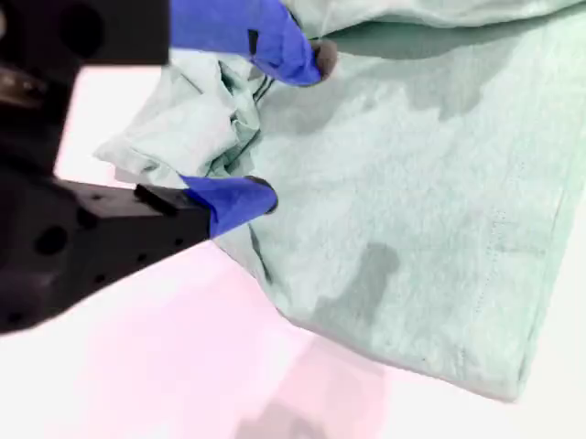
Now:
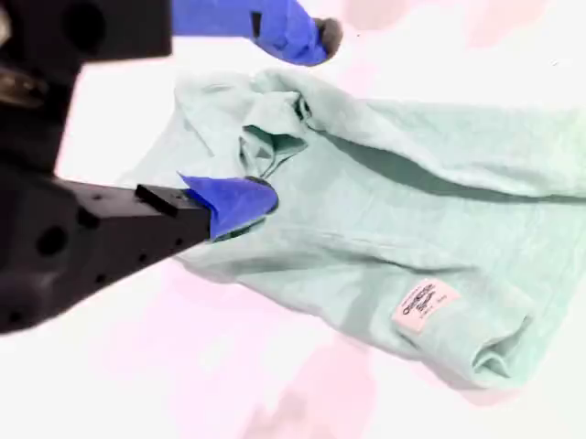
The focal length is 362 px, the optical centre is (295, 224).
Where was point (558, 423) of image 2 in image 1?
out of view
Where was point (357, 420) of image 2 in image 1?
[371, 383]
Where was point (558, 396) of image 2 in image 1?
out of view
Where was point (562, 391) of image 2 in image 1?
out of view
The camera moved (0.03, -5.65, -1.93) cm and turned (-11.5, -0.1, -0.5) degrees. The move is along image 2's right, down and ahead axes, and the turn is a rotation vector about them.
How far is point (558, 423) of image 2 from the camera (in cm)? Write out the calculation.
In image 1: out of view, so can't triangulate
Depth ≈ 12.2 cm
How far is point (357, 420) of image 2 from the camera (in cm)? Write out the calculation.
In image 1: (371, 383)
Lens distortion: small
With the camera's turn undone = (371, 383) rotated by (11.5, 0.1, 0.5) degrees = (366, 303)
Shift in y = 303 − 420 = -117 px
Pixels from centre = 303 − 224 = 79 px
Depth = (focal length × move down − pixels from centre × move ahead) / shift = (362 × (-5.65) − 79 × (-1.93)) / (-117) = (-2045.3 − (-152.47)) / (-117) = -1892.83 / (-117) = 16.2 cm
